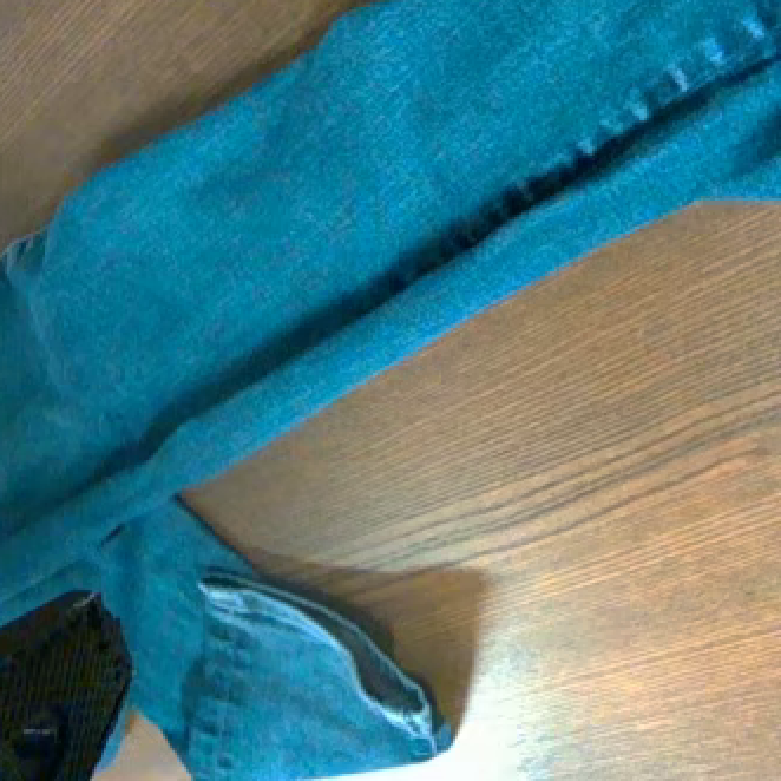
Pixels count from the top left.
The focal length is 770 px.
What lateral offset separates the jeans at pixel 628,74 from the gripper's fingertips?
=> Lining my fingers up with the jeans at pixel 628,74 takes a sideways move of 51 millimeters to the right.
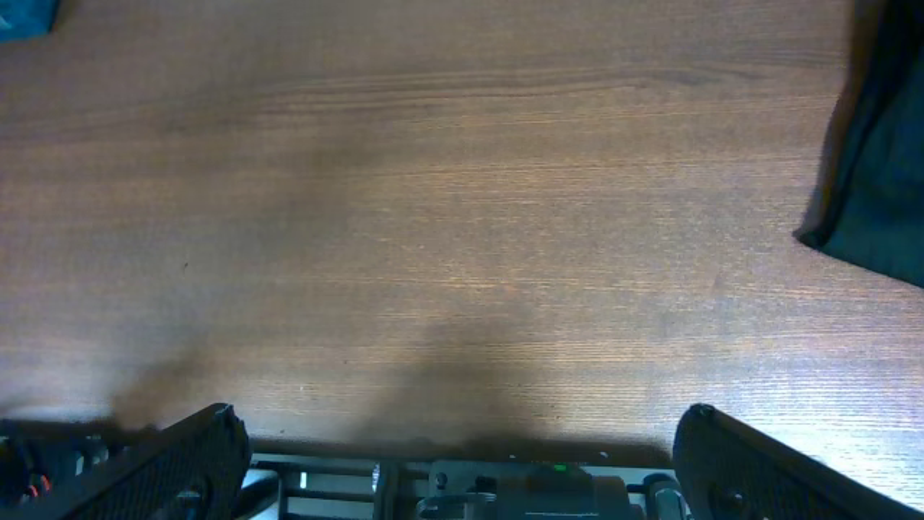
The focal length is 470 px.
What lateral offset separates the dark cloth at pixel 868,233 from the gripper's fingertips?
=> Lining my fingers up with the dark cloth at pixel 868,233 takes a sideways move of 300 millimeters to the right.
